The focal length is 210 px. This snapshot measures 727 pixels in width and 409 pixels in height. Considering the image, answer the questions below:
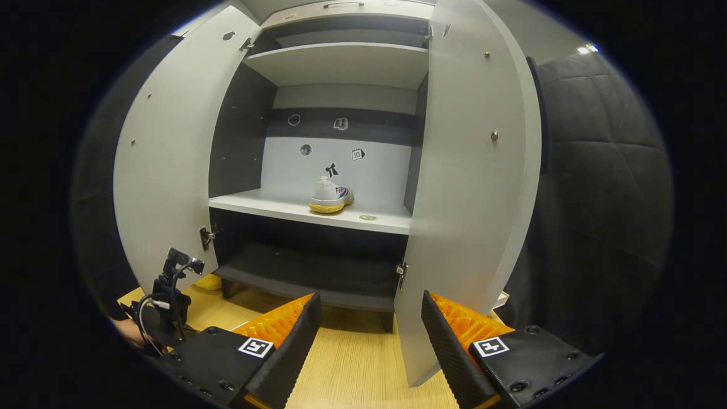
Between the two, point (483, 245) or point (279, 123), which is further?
point (279, 123)

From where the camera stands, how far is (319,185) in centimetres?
36.6

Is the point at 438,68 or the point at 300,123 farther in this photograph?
the point at 300,123

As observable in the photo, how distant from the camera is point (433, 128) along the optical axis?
27.1cm

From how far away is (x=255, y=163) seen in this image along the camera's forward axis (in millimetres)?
567

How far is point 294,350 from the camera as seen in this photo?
0.233 ft

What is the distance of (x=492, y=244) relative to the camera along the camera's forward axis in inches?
4.44

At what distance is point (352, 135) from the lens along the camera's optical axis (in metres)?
0.583

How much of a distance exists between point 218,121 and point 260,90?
21.6 cm

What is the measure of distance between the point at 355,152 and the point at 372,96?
0.221 metres

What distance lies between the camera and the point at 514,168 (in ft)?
0.317

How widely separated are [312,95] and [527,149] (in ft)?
2.162

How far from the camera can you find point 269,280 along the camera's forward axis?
0.409 meters

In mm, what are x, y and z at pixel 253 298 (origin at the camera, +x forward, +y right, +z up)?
(454, -322, -302)

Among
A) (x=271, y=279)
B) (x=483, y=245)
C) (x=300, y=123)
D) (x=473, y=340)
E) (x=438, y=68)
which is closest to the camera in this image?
(x=473, y=340)

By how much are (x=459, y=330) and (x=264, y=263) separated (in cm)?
52.8

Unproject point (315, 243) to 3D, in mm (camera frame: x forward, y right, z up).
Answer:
(651, -165, -150)

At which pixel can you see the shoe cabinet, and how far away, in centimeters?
[340,170], 61.0 centimeters
